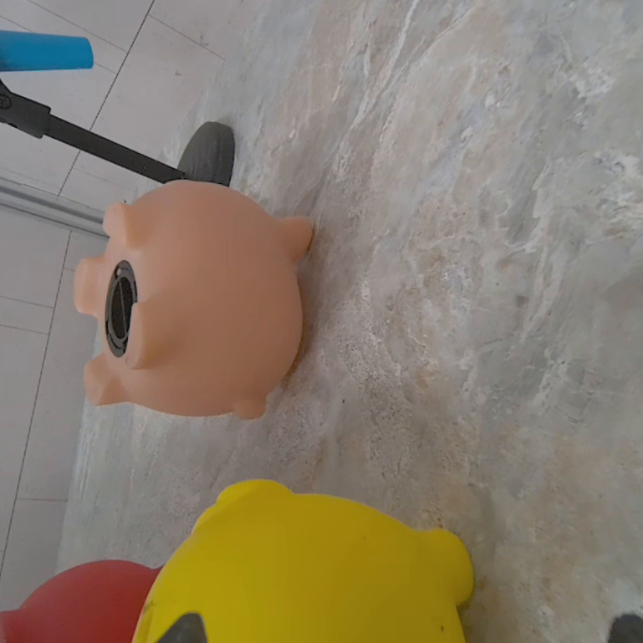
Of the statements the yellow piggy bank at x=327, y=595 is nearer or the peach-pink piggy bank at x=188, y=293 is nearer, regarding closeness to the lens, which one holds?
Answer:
The yellow piggy bank is nearer
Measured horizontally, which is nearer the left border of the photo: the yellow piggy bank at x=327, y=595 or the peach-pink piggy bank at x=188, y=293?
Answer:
The peach-pink piggy bank
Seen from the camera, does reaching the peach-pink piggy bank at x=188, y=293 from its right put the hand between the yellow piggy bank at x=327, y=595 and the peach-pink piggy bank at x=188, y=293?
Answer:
Yes
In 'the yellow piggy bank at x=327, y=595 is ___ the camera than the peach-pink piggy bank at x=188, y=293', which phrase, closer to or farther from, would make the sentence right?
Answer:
Closer to
